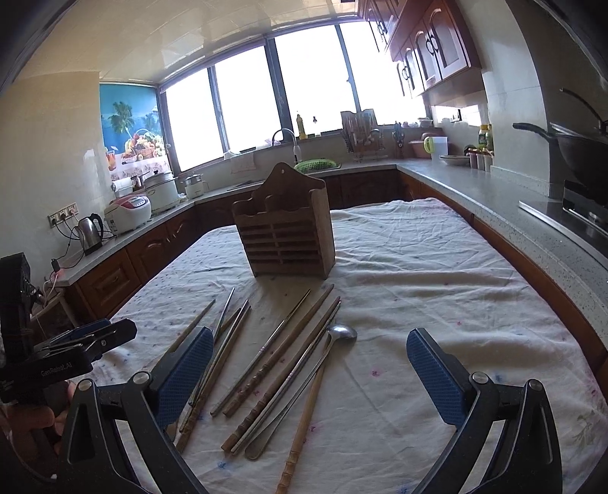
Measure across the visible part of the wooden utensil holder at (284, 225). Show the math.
True size: about 18.8 cm
Opposite edges: (274, 166), (290, 274)
Apparent size = sqrt((290 - 274)^2 + (274 - 166)^2) = 109 px
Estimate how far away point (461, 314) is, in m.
0.230
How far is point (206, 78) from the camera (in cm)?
169.2
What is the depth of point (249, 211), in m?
0.398
